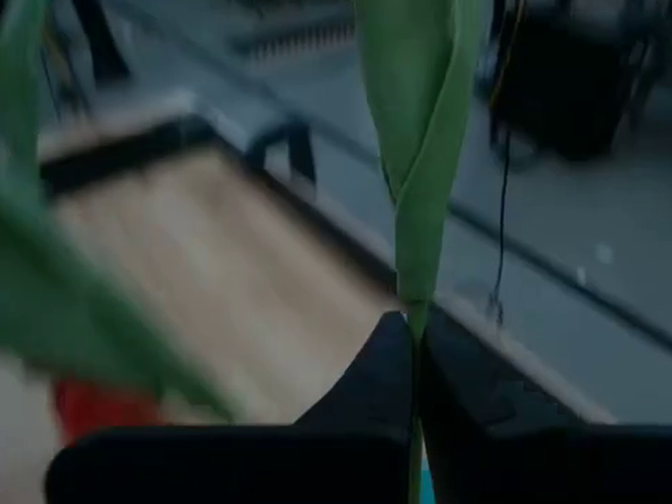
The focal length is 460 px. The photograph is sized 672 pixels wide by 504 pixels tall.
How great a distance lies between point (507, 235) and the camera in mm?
1677

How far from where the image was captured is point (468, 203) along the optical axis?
1.84 meters

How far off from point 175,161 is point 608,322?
4.476 feet

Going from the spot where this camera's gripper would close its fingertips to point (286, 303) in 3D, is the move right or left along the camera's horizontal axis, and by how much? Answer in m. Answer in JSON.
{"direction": "left", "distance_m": 0.060}

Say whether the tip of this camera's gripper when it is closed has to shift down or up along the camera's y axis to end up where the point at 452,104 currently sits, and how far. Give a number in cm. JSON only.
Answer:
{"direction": "up", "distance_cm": 5.1}

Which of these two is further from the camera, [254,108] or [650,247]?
[254,108]

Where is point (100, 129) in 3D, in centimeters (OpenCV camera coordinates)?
(-31.4, -16.4, 63.1)

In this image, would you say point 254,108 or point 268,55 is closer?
point 254,108

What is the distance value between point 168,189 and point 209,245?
0.12 meters

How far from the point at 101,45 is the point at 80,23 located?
14.8cm

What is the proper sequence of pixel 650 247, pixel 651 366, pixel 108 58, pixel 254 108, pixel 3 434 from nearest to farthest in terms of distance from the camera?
pixel 3 434
pixel 651 366
pixel 650 247
pixel 254 108
pixel 108 58

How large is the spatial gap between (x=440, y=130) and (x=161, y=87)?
3101 millimetres

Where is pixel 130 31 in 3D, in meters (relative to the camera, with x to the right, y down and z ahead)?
(-1.562, -1.689, 3.593)

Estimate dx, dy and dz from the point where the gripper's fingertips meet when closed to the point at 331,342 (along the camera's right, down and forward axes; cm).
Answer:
(-2.2, 5.2, 25.0)

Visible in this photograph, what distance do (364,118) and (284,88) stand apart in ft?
2.05

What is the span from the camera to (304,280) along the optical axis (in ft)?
1.34

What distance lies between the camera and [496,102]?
7.067ft

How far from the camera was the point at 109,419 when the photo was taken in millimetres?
257

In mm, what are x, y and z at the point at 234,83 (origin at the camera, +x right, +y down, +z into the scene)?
(-616, -1036, 2843)

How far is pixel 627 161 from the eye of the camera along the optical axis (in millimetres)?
1987

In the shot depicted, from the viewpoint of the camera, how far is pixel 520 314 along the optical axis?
142.2cm

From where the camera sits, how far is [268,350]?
357 mm

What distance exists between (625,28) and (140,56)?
2.94 metres

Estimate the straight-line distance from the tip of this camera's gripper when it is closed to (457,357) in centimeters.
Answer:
3.0

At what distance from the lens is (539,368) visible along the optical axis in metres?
0.31

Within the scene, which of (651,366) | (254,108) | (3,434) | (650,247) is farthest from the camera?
(254,108)

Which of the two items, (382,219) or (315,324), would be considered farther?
(382,219)
